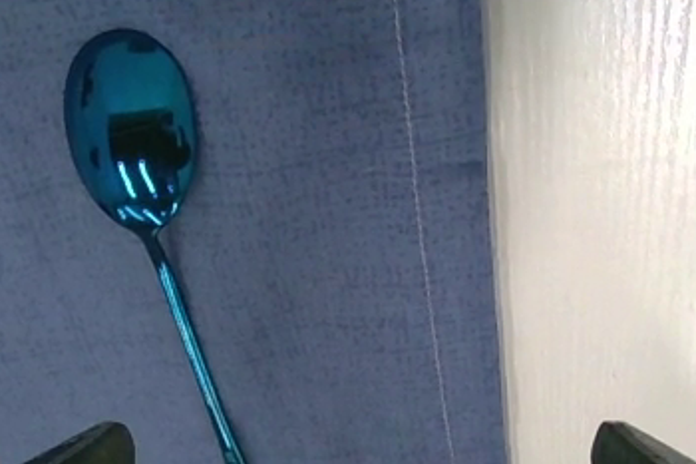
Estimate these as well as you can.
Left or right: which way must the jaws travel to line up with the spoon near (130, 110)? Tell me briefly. I'd say left.
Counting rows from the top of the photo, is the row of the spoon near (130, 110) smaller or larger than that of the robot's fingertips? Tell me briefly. The row number is smaller for the spoon near (130, 110).
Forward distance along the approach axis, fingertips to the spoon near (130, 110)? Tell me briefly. About 10.5 centimeters along the axis.
